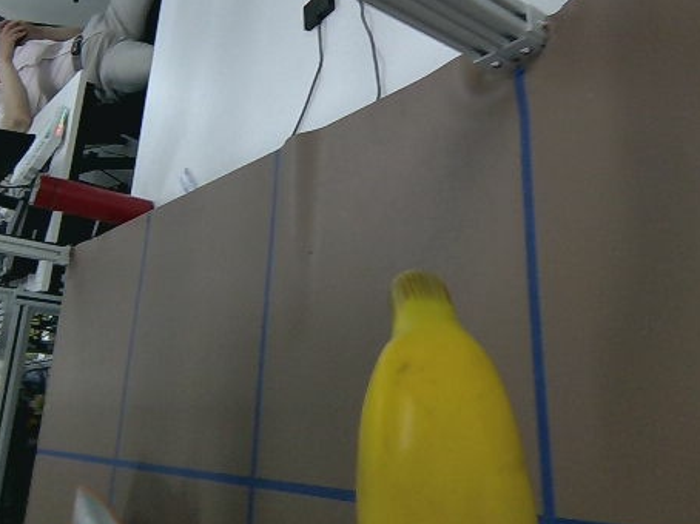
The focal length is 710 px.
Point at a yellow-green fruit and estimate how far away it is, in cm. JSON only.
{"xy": [443, 486], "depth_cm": 13.0}
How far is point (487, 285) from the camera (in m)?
0.59
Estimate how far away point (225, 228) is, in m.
0.98
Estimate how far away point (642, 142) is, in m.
0.51
